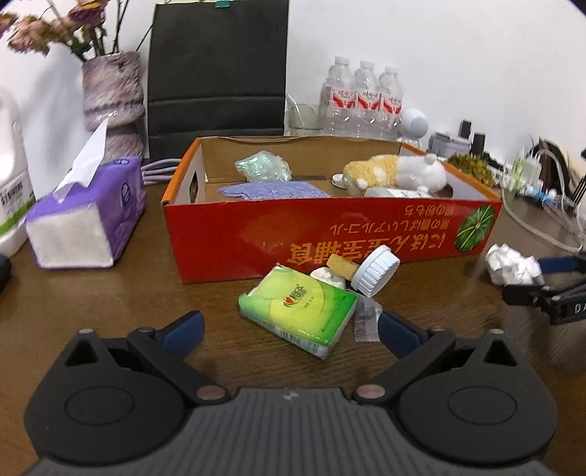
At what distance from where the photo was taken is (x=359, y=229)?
0.684 ft

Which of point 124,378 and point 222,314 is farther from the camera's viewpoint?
point 222,314

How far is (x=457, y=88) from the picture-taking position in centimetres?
59.3

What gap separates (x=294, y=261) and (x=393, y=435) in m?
0.174

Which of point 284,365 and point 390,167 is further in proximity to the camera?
point 390,167

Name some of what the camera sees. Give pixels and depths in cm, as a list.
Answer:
- crumpled white tissue (511, 264): 20.1 cm
- white-capped jar (375, 271): 18.9 cm
- yellow block (340, 264): 21.0 cm
- plush toy (395, 172): 33.8 cm
- green tissue pack (300, 309): 16.9 cm
- vase (111, 99): 36.6 cm

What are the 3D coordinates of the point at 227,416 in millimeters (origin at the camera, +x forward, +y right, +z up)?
(50, -14, -37)

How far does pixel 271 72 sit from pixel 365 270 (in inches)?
16.22

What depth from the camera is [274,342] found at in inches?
6.71

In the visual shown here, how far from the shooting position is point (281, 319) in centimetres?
16.3

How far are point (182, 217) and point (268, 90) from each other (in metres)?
0.376

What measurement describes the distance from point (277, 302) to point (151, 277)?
118 mm

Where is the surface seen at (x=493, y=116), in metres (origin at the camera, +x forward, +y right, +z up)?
(0.655, 0.679, 0.435)

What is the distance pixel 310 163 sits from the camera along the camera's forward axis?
408 millimetres

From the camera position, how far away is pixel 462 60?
542mm

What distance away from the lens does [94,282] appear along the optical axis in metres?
0.199

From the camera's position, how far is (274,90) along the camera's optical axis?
17.35 inches

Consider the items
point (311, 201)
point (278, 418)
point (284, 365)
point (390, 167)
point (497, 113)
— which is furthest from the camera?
point (497, 113)
